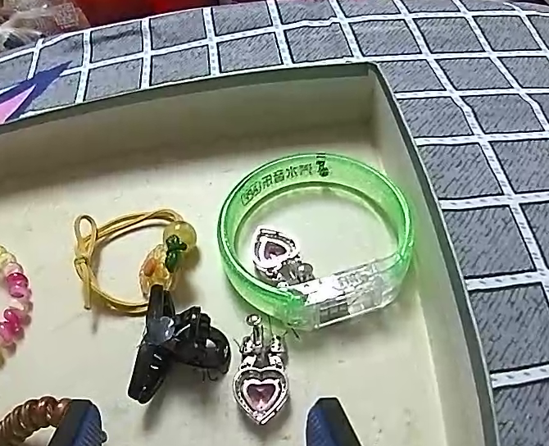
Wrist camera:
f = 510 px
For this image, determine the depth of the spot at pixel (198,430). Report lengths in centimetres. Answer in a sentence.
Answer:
Looking through the camera, the spot at pixel (198,430) is about 15.6 centimetres away.
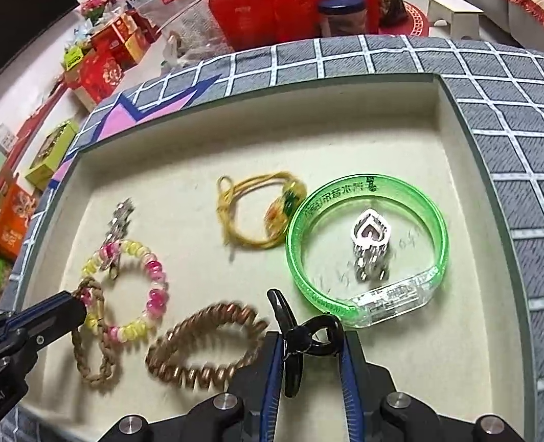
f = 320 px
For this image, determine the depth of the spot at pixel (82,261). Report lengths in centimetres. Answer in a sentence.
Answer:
Looking through the camera, the spot at pixel (82,261) is about 21.2 centimetres away.
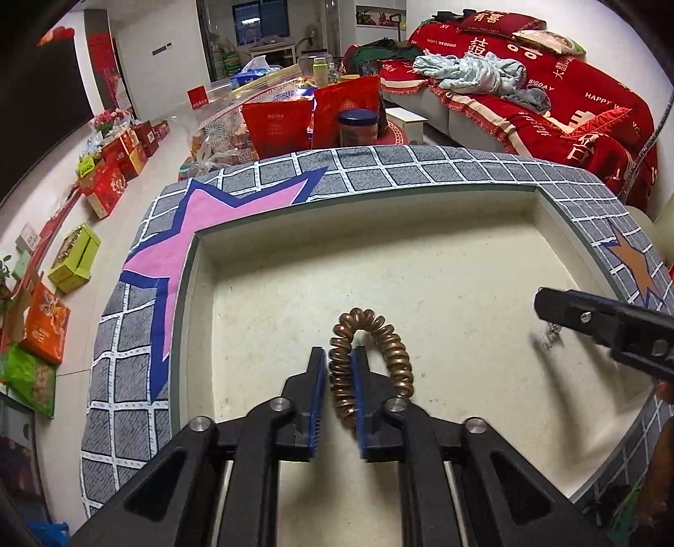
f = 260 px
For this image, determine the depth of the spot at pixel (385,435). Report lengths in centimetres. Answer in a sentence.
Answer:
Looking through the camera, the spot at pixel (385,435) is about 6.4 centimetres away.
